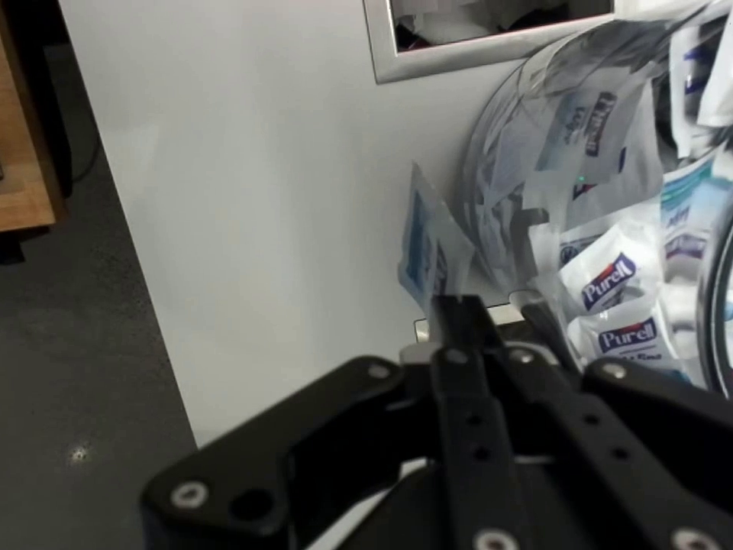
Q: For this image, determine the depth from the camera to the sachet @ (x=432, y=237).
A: Maybe 18.5 centimeters.
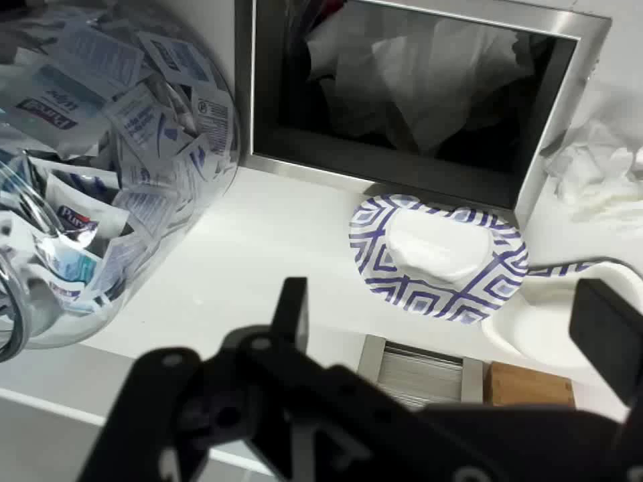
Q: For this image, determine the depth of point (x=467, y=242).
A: Maybe 47.2 centimeters.
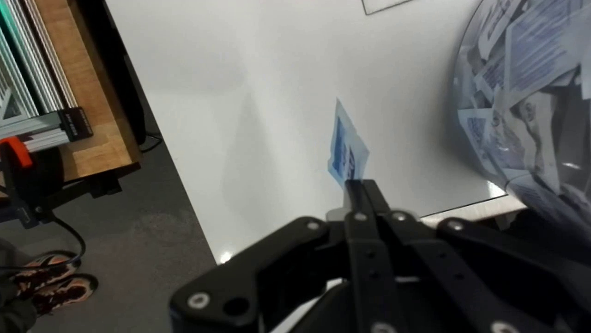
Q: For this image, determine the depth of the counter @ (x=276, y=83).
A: Maybe 28.8 centimeters.
